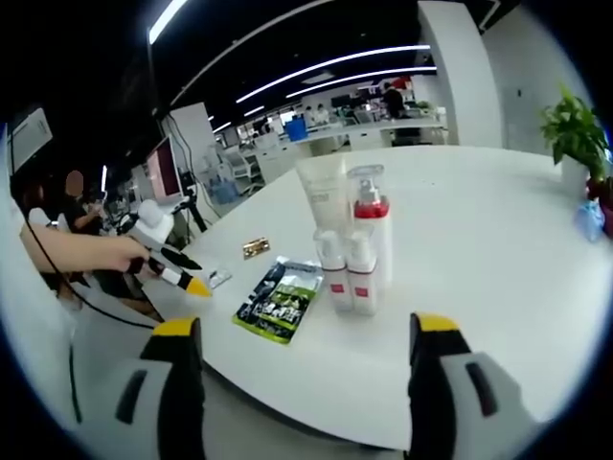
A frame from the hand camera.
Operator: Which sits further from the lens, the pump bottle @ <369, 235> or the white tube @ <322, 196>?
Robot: the white tube
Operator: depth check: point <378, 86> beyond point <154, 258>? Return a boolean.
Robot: true
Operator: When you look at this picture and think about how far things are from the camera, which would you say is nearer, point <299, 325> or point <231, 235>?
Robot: Point <299, 325> is closer.
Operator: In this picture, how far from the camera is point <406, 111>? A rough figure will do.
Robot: 2910 millimeters or so.
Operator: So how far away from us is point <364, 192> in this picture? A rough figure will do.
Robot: About 202 millimeters.
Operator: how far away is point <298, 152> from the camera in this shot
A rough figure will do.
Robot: Estimated at 2703 millimeters.
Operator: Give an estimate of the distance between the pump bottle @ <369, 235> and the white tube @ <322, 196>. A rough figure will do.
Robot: Roughly 73 millimeters in a straight line.
